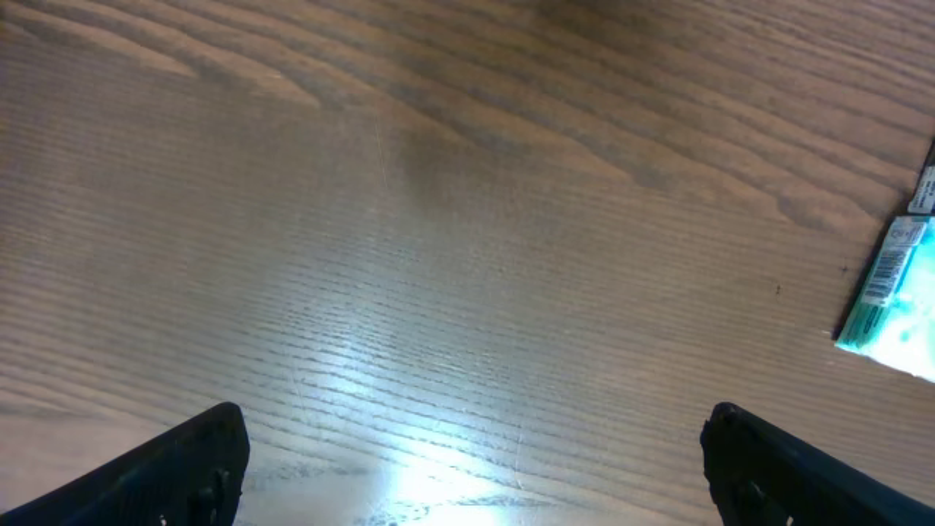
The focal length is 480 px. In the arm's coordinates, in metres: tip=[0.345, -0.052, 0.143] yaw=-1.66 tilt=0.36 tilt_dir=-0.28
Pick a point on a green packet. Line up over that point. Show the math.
Green packet: at (887, 333)
Going straight down, the gripper lands at: (448, 297)
Gap right in the picture ≈ 0.218 m
Gap up in the picture ≈ -0.014 m
Picture right, in the arm's axes = (cos(yaw), sin(yaw)) = (cos(-1.66), sin(-1.66)) = (-0.089, -0.996)
Picture up, in the arm's axes = (-sin(yaw), cos(yaw)) = (0.996, -0.089)
Move = gap right · picture right + gap up · picture up = 0.218 · (-0.089, -0.996) + (-0.014) · (0.996, -0.089) = (-0.033, -0.216) m
Target = tip + move = (0.345, -0.052) + (-0.033, -0.216) = (0.312, -0.268) m
Distance to move = √((-0.033)² + (-0.216)²) = 0.219 m
Lined up already (within 0.02 m)? 0.219 ≥ 0.02, so no
